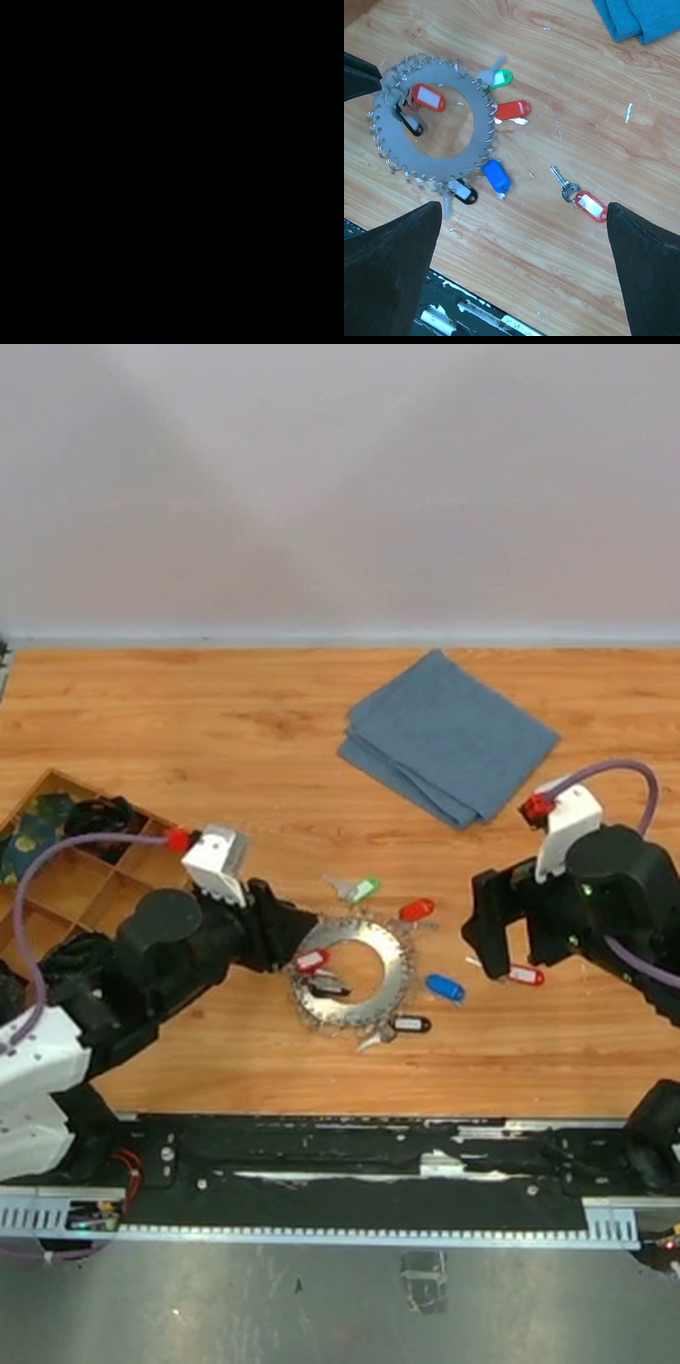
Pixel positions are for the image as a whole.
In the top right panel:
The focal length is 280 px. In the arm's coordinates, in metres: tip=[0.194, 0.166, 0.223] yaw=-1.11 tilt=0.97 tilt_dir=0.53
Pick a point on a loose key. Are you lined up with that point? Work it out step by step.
Loose key: pixel (570, 191)
Going straight down, the gripper lands at: (545, 204)
Offset right in the picture: about 0.032 m
Offset up in the picture: about 0.018 m
Picture right, in the arm's axes = (cos(yaw), sin(yaw)) = (cos(-1.11), sin(-1.11)) = (0.445, -0.896)
Picture up, in the arm's axes = (-sin(yaw), cos(yaw)) = (0.896, 0.445)
Move = offset right * picture right + offset up * picture up = 0.032 * (0.445, -0.896) + 0.018 * (0.896, 0.445) = (0.030, -0.021) m
Target = tip + move = (0.194, 0.166) + (0.030, -0.021) = (0.224, 0.145) m
Length of the move = sqrt(0.030^2 + (-0.021)^2) = 0.037 m
Lined up (within 0.02 m)? 0.037 >= 0.02, so no
